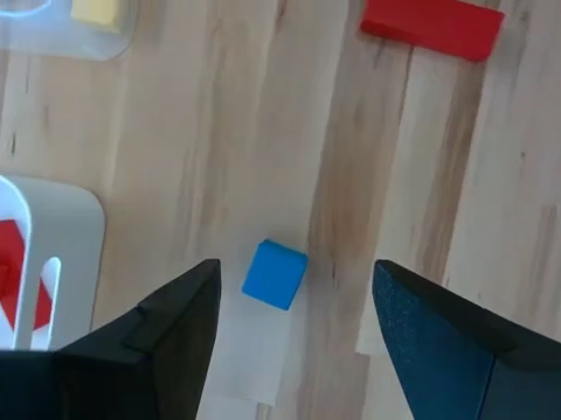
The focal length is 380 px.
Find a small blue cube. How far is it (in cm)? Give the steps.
Position in the image: (281, 263)
Edges: (264, 302), (285, 247)
Size in pixels = √((285 − 264)² + (302 − 247)²) = 59 px
Physical size ≈ 3.4 cm
Depth = focal length × physical size / size in pixels = 380 × 3.4 / 59 = 21.9 cm
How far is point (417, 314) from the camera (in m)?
0.083
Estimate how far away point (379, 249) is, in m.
0.240
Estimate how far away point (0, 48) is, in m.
0.261
